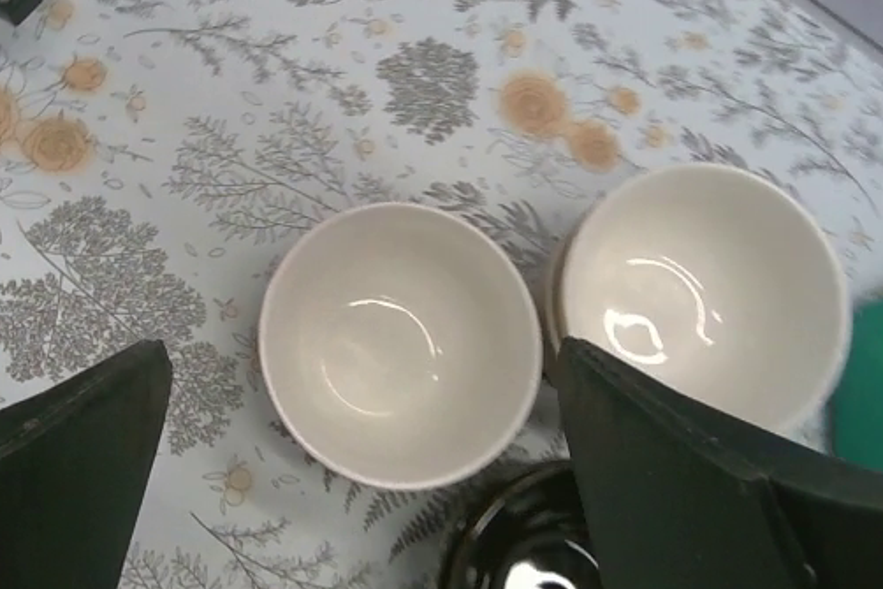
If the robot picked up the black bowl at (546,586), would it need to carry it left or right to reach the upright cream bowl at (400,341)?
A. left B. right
A
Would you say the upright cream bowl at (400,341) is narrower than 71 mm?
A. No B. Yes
A
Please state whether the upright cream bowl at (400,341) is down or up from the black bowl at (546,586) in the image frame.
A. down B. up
B
